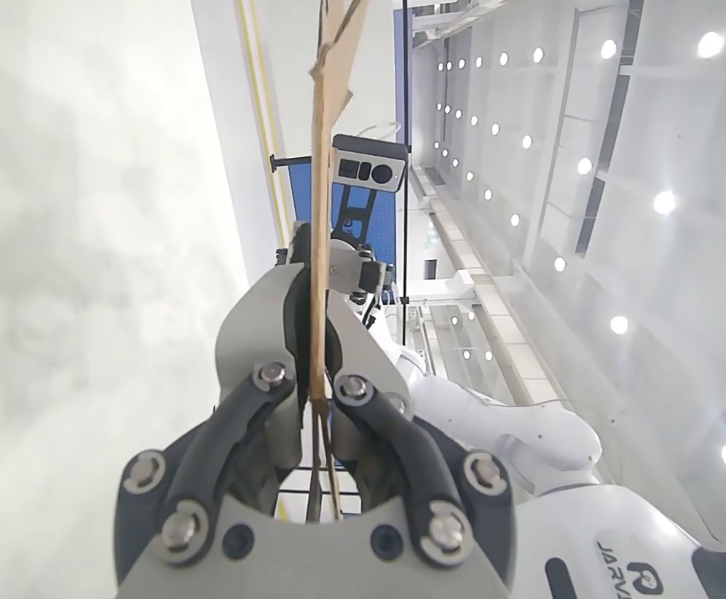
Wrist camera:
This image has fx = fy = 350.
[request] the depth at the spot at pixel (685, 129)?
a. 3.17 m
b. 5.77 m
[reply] a. 3.17 m
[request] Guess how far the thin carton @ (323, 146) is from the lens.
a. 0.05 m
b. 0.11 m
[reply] b. 0.11 m
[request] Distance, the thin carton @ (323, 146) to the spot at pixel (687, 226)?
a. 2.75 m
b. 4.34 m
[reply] b. 4.34 m
